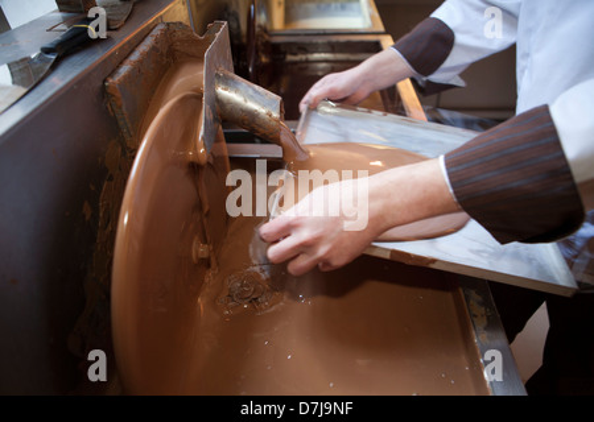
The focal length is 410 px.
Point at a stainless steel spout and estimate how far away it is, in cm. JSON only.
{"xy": [248, 106], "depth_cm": 50.0}
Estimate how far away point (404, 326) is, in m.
0.485
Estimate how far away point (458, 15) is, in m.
0.728
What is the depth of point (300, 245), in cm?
43.7
